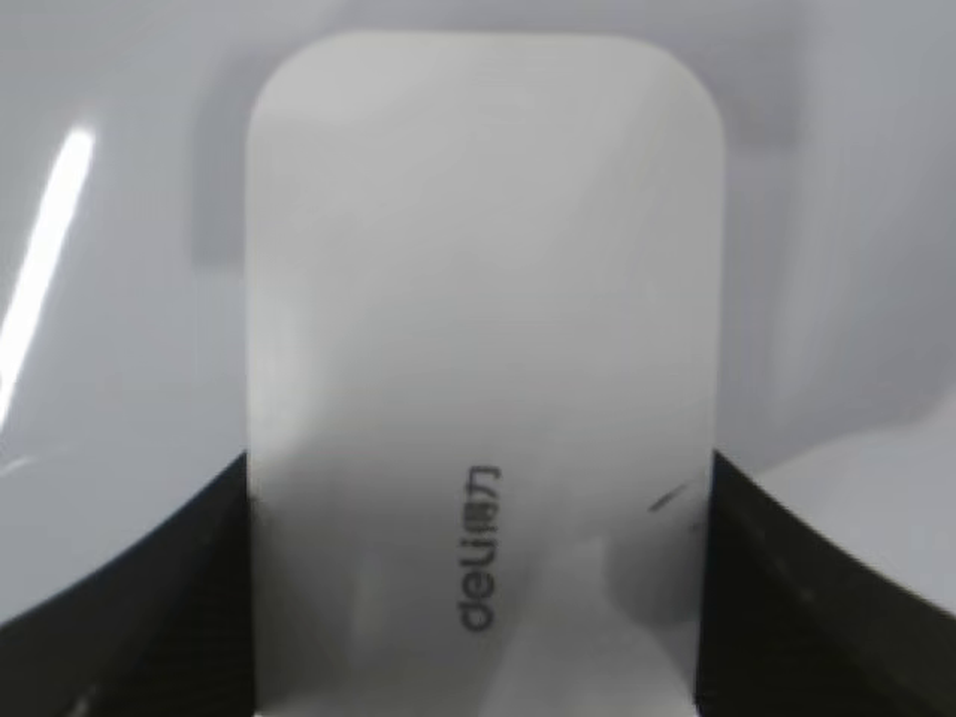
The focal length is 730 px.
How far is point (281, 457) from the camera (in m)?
0.10
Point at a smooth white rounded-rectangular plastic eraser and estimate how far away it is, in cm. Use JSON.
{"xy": [484, 359], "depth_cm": 9.7}
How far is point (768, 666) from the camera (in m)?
0.08
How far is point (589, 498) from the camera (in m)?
0.10
